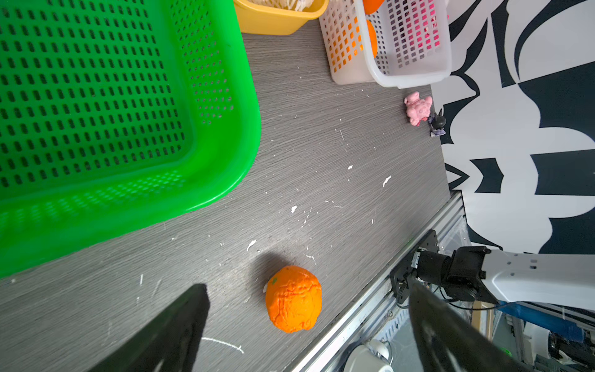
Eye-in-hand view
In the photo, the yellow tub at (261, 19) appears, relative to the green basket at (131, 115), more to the right.
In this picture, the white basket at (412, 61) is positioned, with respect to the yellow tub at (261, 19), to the right.
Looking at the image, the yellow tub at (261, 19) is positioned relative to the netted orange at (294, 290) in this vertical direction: up.
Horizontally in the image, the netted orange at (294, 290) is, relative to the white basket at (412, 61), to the left.
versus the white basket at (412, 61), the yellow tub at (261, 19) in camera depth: closer
